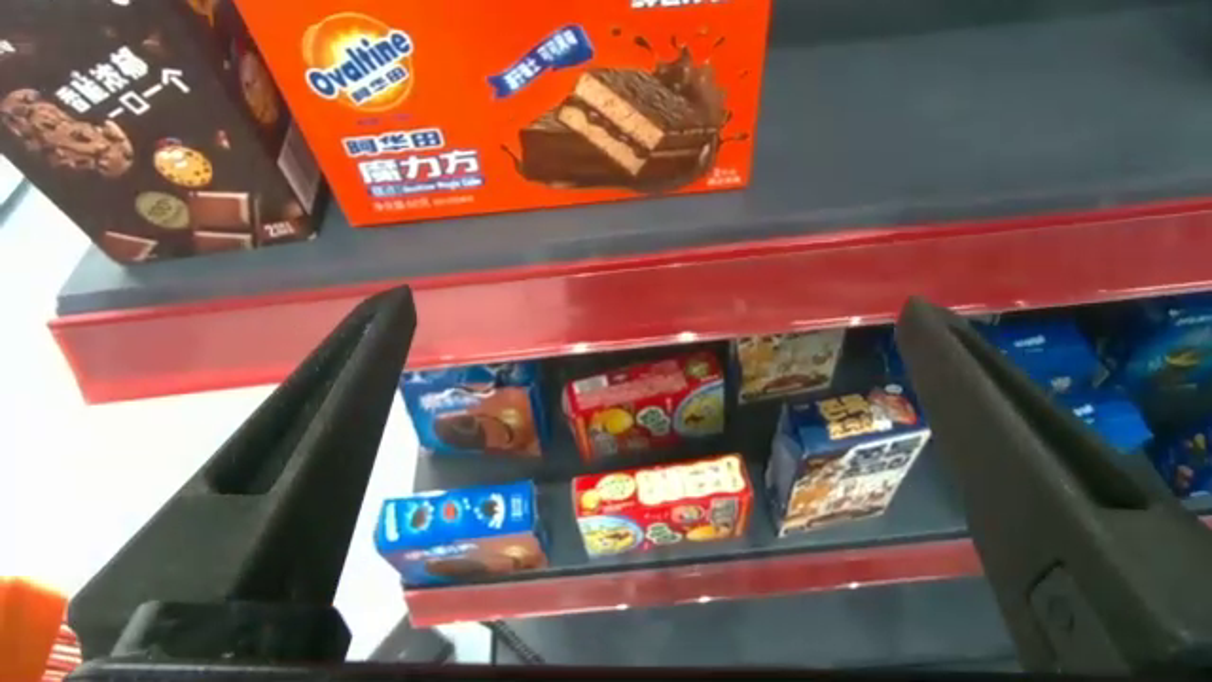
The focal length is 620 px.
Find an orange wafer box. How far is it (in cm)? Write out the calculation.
Pixel: (531, 95)
Edges: (294, 112), (756, 112)
Span in pixels = 756 - 294 = 462 px
Real span ~ 16.4 cm
Depth = focal length * real span / span in pixels = 620 * 16.4 / 462 = 22.0 cm
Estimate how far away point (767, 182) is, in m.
0.250
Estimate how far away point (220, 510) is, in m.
0.075
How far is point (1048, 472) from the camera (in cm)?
8.3
